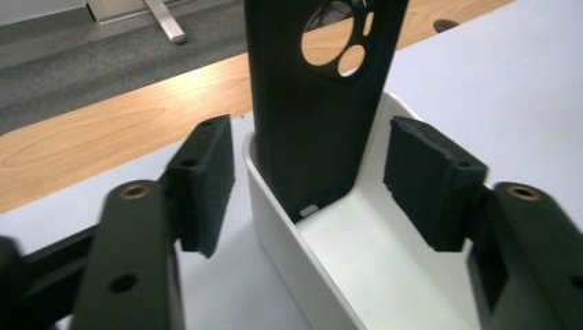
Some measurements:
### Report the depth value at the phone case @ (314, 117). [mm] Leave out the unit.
155

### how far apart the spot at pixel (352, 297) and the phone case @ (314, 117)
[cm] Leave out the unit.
12.3

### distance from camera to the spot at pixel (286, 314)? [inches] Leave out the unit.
7.4

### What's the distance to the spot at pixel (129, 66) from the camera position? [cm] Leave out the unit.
121.0

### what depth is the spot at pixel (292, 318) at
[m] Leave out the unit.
0.187

